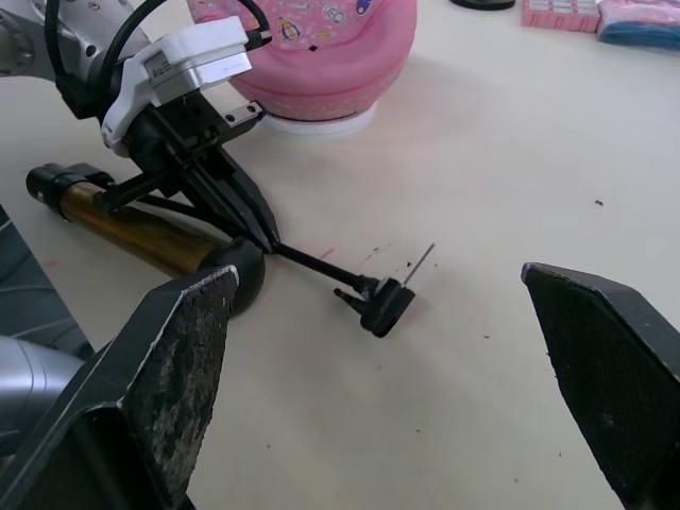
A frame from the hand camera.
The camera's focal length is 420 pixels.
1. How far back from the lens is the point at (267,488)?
16.8 cm.
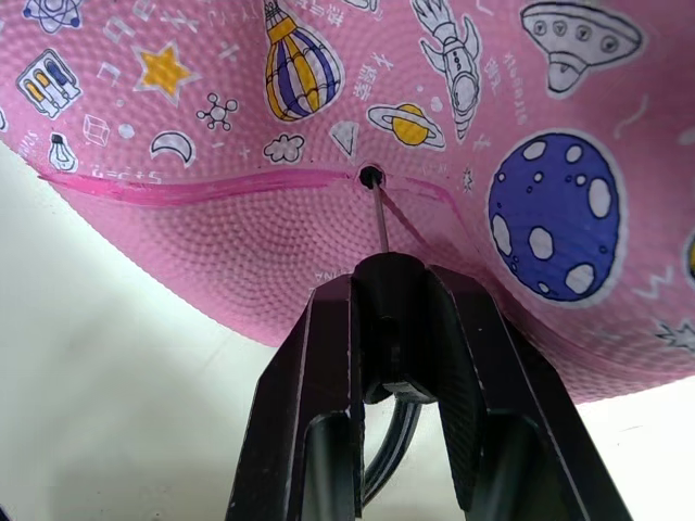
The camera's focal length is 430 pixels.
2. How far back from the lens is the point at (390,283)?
8.6 cm.
